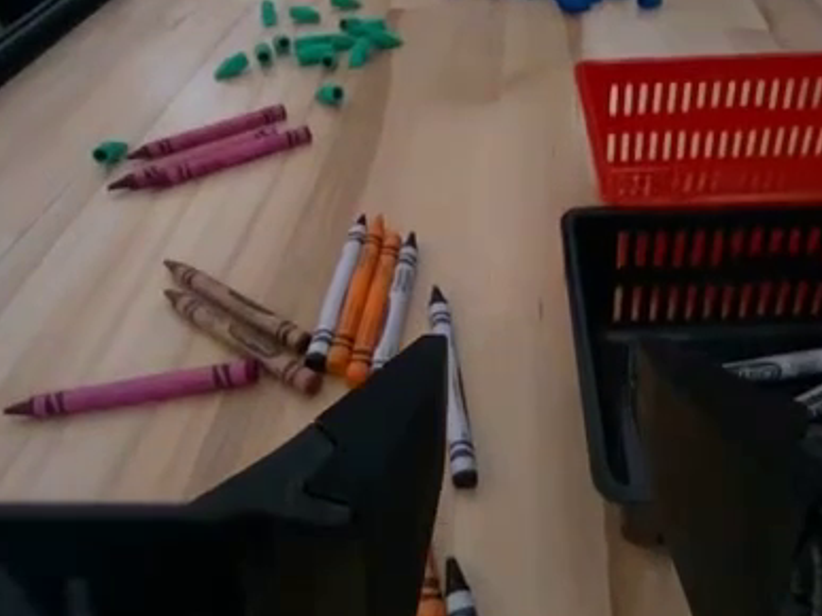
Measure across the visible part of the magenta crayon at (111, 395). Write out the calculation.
Physical span ≈ 9.3 cm
Edges: (9, 414), (262, 368)
Span in the image = sqrt((262 - 9)^2 + (414 - 368)^2) = 257 px
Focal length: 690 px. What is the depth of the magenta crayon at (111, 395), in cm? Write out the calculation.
Depth = focal length * physical span / span in the image = 690 * 9.3 / 257 = 25.0 cm
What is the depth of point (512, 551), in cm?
20.9
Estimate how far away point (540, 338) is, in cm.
27.4
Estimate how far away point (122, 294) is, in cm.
30.4
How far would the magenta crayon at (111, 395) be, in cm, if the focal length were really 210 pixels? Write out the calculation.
Depth = focal length * physical span / span in the image = 210 * 9.3 / 257 = 7.6 cm
